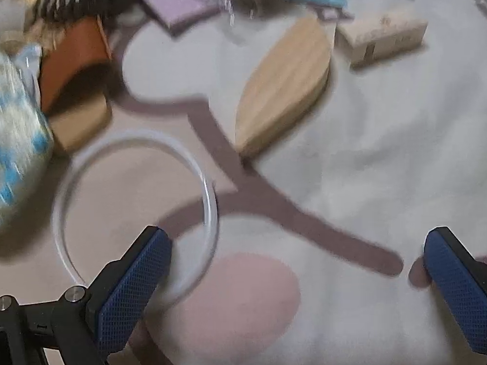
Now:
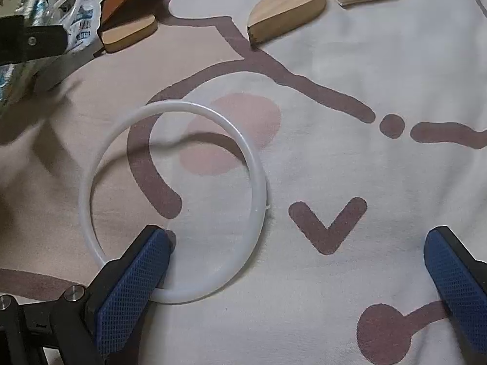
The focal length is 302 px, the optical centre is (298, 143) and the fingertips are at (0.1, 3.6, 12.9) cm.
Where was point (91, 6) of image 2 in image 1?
[29, 75]
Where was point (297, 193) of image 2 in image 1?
out of view
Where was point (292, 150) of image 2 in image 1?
[315, 333]
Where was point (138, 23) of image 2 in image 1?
[87, 112]
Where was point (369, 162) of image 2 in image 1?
[398, 332]
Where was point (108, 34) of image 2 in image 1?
[54, 128]
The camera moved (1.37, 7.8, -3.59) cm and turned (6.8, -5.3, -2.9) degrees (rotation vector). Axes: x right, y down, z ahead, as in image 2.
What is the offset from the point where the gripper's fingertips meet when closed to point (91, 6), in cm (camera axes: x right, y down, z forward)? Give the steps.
Same point in image 1: (29, 75)
Lens distortion: too large to triangulate
Estimated depth ≈ 17.9 cm
Right of the camera ≈ -16.5 cm
Down from the camera ≈ -10.9 cm
From the fingertips = (right, down, depth) - fingertips = (-16.5, -10.9, 17.9) - (0.1, 3.6, 12.9) = (-16.6, -14.5, 5.0) cm
Between the fingers? no
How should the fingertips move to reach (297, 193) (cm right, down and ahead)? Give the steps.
Same point in image 1: out of view, so can't triangulate
Estimated depth ≈ 11.1 cm
Right of the camera = (x - centre x) × depth / focal length = (297 - 298) × 11.1 / 302 = 0.0 cm
Down from the camera = (y - centre y) × depth / focal length = (193 - 143) × 11.1 / 302 = 1.8 cm
From the fingertips = (right, down, depth) - fingertips = (0.0, 1.8, 11.1) - (0.1, 3.6, 12.9) = (-0.1, -1.8, -1.8) cm
Between the fingers? no
